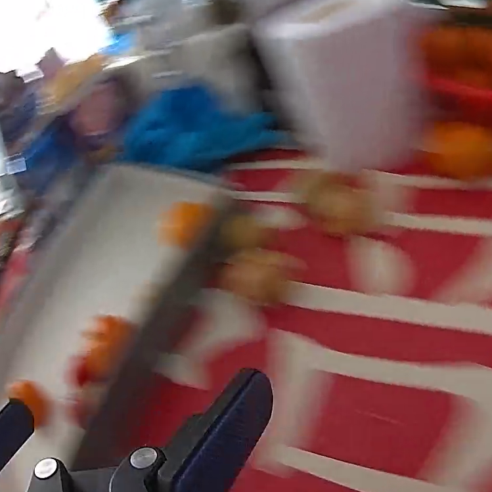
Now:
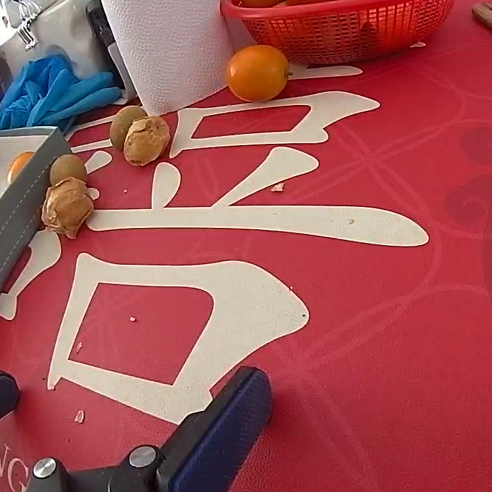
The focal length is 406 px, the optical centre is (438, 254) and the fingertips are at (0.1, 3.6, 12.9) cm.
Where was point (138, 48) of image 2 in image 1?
[327, 107]
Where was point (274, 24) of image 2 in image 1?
[483, 104]
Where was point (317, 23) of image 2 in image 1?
out of view
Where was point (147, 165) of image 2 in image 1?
[345, 238]
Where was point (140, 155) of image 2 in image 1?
[344, 229]
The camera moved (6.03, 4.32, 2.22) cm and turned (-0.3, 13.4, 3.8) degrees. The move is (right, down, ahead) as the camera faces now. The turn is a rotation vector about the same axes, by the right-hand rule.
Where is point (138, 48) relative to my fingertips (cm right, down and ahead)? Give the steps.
In image 1: (327, 107)
Lens distortion: too large to triangulate
Depth ≈ 16.8 cm
Right of the camera ≈ -17.9 cm
Down from the camera ≈ -12.3 cm
From the fingertips = (right, down, depth) - fingertips = (-17.9, -12.3, 16.8) - (0.1, 3.6, 12.9) = (-18.0, -15.9, 3.9) cm
Between the fingers? no
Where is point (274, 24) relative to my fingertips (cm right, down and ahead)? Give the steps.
In image 1: (483, 104)
Lens distortion: too large to triangulate
Depth ≈ 18.3 cm
Right of the camera ≈ -9.0 cm
Down from the camera ≈ -12.6 cm
From the fingertips = (right, down, depth) - fingertips = (-9.0, -12.6, 18.3) - (0.1, 3.6, 12.9) = (-9.1, -16.2, 5.4) cm
Between the fingers? no
